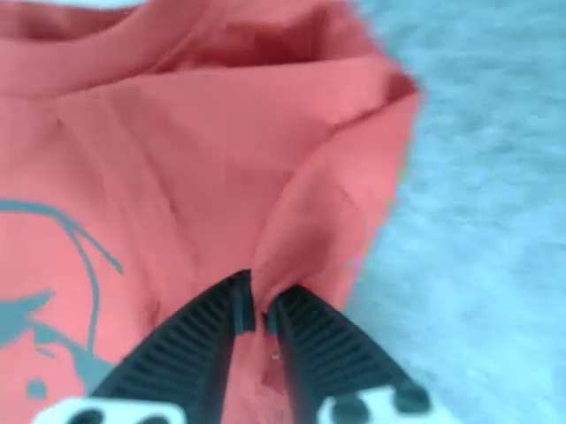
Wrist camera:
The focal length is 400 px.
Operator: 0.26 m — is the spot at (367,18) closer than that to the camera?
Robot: Yes.
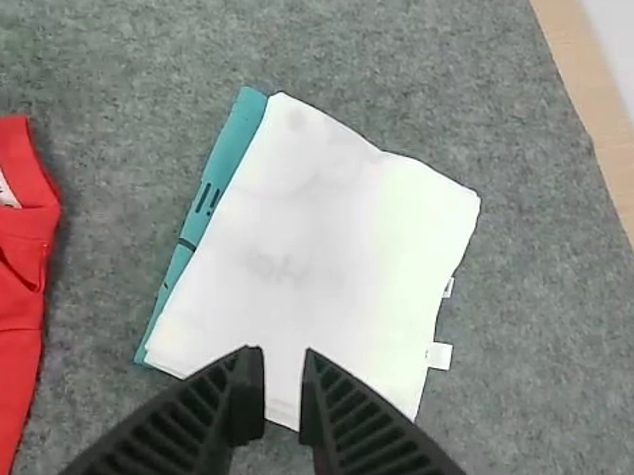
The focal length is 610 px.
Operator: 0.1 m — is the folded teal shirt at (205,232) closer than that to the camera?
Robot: No.
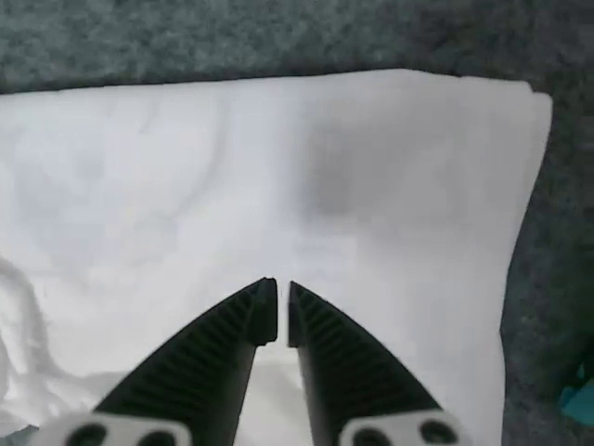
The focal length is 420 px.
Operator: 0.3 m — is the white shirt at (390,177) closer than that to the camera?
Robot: Yes.
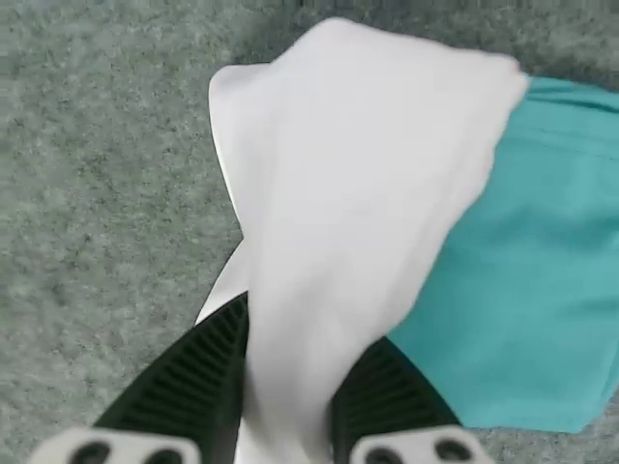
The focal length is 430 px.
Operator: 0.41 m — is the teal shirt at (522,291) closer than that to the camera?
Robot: Yes.
